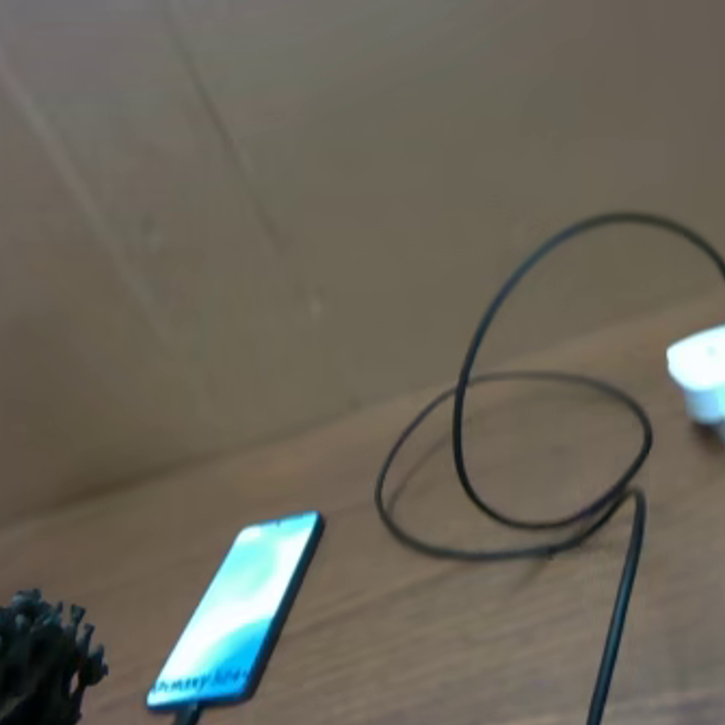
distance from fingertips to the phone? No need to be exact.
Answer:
38 centimeters
